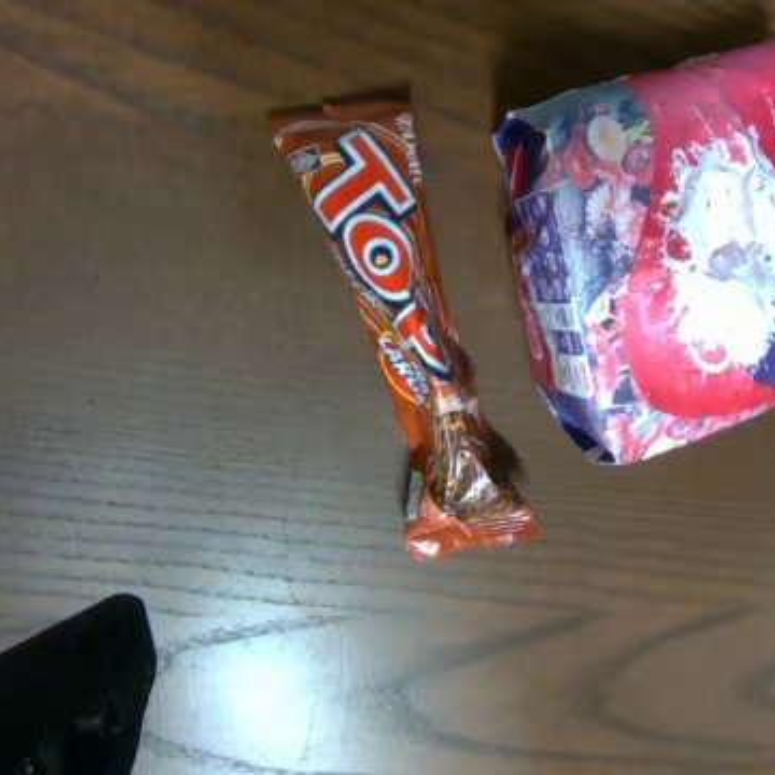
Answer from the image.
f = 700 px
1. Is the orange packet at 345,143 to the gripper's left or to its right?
left
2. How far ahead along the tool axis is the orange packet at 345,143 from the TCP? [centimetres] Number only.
17.6
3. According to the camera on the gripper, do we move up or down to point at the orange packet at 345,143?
up
